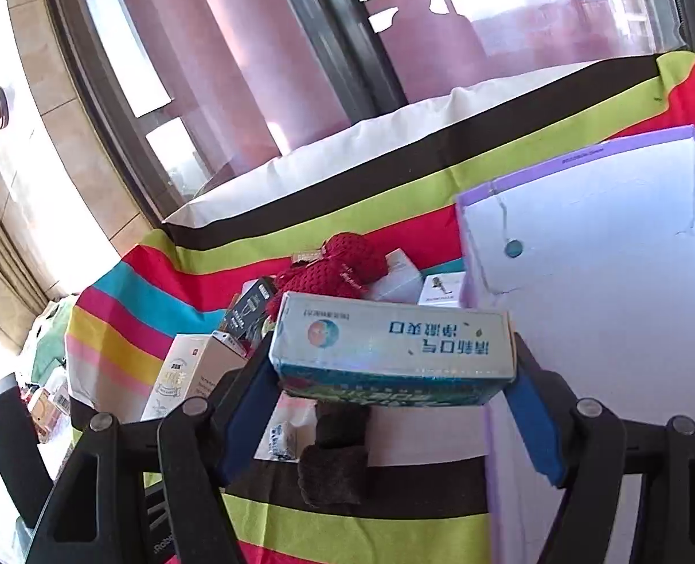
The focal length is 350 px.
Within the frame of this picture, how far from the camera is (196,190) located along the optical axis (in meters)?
0.73

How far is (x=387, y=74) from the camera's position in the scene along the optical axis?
0.40 metres

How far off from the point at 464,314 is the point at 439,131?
1.058ft

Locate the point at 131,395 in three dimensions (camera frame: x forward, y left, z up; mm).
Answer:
(441, 328, -176)

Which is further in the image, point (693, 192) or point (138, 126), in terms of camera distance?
point (138, 126)

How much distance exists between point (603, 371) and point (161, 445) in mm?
266

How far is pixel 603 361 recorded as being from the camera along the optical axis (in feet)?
0.68

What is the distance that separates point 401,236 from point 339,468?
0.28m

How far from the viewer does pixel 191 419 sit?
0.07 metres

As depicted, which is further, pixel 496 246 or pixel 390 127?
pixel 390 127

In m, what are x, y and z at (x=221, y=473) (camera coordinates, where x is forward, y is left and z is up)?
(0.067, 0.029, -0.043)

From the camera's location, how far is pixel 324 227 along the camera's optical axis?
475mm

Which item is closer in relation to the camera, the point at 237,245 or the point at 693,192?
the point at 693,192

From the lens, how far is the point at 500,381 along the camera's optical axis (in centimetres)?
9.1

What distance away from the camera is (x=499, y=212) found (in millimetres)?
268

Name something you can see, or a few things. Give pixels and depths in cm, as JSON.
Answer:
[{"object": "open purple bin", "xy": [645, 337], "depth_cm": 19.7}, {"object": "teal toothpaste box", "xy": [393, 348], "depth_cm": 9.6}]

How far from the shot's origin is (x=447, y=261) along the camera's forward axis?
391 mm

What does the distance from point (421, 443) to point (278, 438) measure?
0.13 meters
